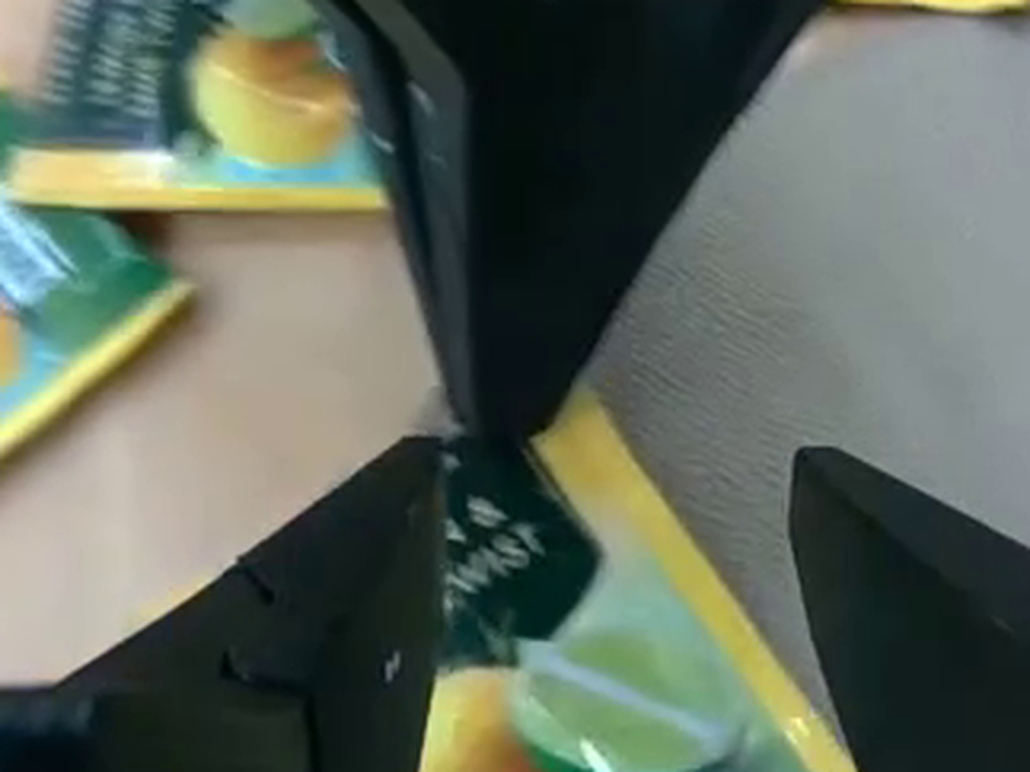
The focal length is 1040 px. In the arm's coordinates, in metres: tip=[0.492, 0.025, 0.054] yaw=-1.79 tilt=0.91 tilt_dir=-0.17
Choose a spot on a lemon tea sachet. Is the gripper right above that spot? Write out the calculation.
Lemon tea sachet: pixel (607, 700)
Going straight down, the gripper lands at: (630, 575)
Gap right in the image ~ -0.004 m
Gap up in the image ~ -0.015 m
Image right, in the arm's axes = (cos(yaw), sin(yaw)) = (cos(-1.79), sin(-1.79)) = (-0.217, -0.976)
Image up, in the arm's axes = (-sin(yaw), cos(yaw)) = (0.976, -0.217)
Move = gap right * image right + gap up * image up = -0.004 * (-0.217, -0.976) + (-0.015) * (0.976, -0.217) = (-0.014, 0.007) m
Target = tip + move = (0.492, 0.025) + (-0.014, 0.007) = (0.478, 0.032) m
Length of the move = sqrt((-0.014)**2 + 0.007**2) = 0.016 m
Lined up (within 0.02 m)? 0.016 < 0.02, so yes
